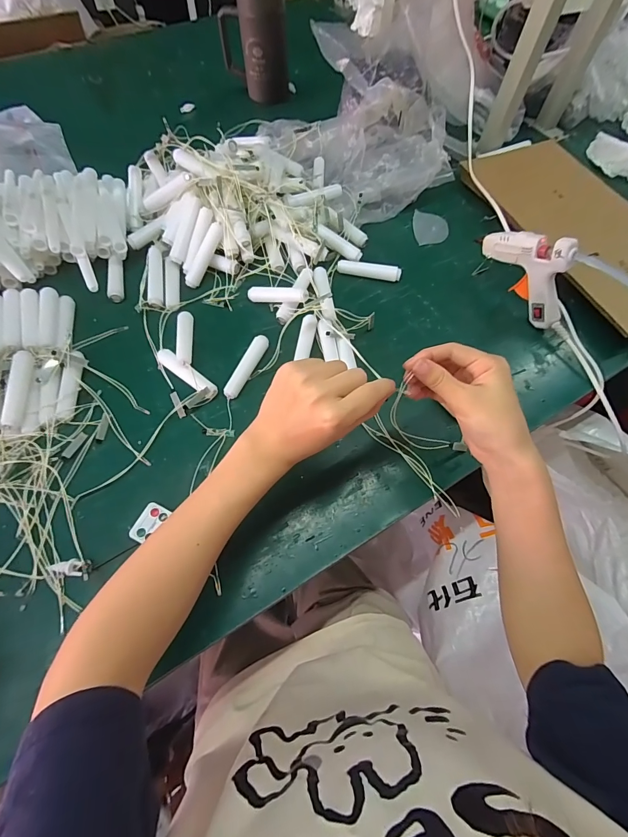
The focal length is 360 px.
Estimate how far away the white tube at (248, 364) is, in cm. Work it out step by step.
Edges: (265, 336), (226, 399)
Actual span ≈ 9.0 cm
Span in pixels = √((265 − 226)² + (399 − 336)²) = 74 px
Distance = focal length × actual span ÷ span in pixels = 360 × 9.0 ÷ 74 = 43.8 cm
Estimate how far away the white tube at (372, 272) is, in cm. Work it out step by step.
Edges: (336, 266), (401, 275)
Actual span ≈ 9.4 cm
Span in pixels = √((401 − 336)² + (275 − 266)²) = 66 px
Distance = focal length × actual span ÷ span in pixels = 360 × 9.4 ÷ 66 = 51.3 cm
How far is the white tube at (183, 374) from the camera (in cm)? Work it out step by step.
Edges: (157, 351), (215, 395)
Actual span ≈ 8.7 cm
Span in pixels = √((215 − 157)² + (395 − 351)²) = 73 px
Distance = focal length × actual span ÷ span in pixels = 360 × 8.7 ÷ 73 = 42.9 cm
